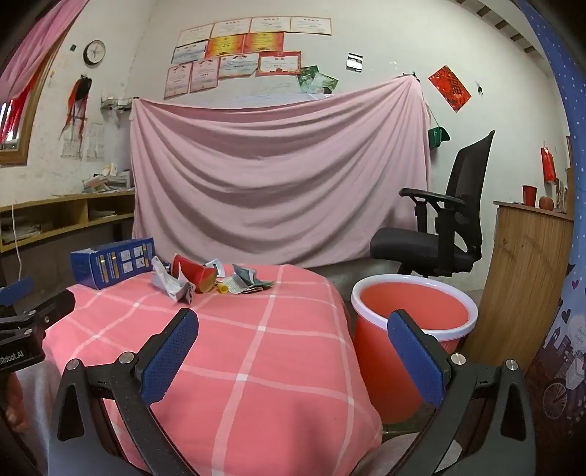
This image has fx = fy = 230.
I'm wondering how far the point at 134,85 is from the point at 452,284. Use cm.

They're about 281.7 centimetres apart.

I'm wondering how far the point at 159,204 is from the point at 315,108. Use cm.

They're about 106.2 centimetres apart.

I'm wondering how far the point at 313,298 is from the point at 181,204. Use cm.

They're about 109.6 centimetres apart.

